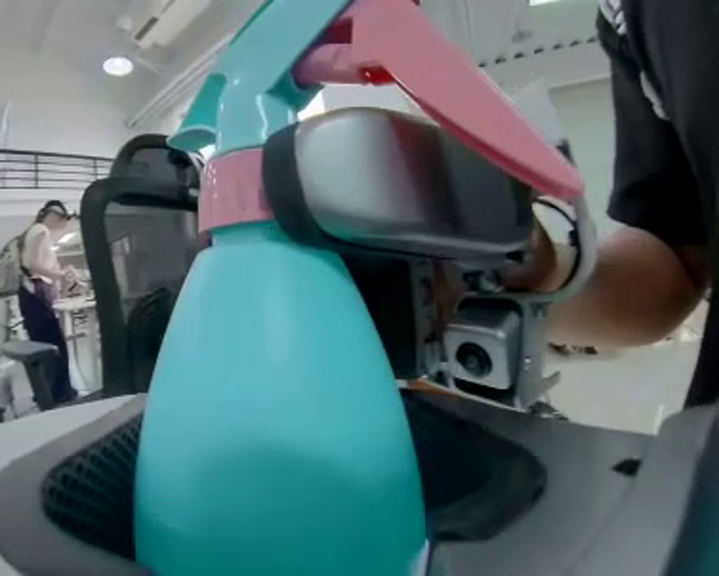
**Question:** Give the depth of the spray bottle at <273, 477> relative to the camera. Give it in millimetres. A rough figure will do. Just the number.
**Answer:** 65

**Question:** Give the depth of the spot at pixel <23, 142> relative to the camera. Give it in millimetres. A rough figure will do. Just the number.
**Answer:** 2224

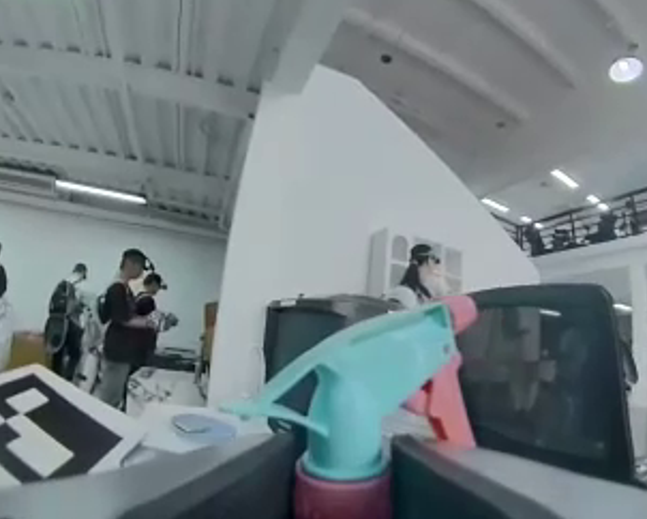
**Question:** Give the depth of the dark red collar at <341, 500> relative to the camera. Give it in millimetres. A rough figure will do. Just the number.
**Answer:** 86

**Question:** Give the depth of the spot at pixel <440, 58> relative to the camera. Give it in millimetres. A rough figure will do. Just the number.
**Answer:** 4389

